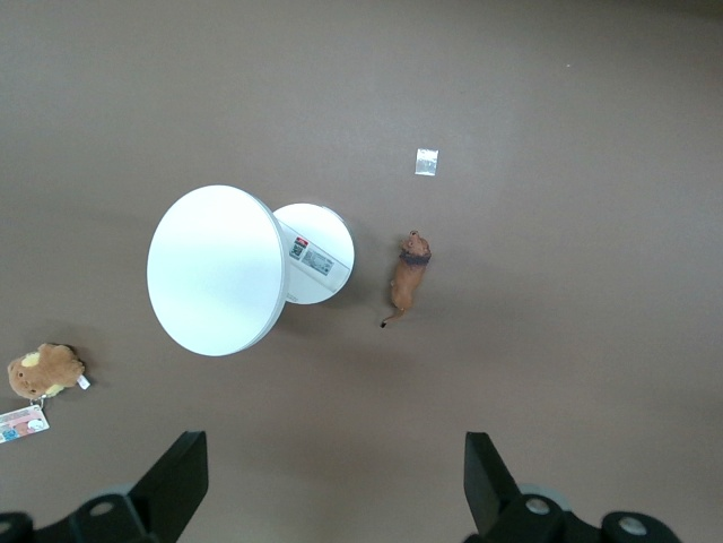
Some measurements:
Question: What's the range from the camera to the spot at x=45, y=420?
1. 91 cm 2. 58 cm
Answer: 2

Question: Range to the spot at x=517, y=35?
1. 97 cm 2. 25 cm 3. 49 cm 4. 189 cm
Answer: 3

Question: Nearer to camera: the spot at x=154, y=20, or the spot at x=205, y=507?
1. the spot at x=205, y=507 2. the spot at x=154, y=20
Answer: 2

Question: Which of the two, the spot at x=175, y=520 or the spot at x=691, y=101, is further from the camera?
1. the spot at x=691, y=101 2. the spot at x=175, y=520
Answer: 1

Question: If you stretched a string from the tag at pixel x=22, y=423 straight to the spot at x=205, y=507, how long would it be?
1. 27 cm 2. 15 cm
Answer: 1

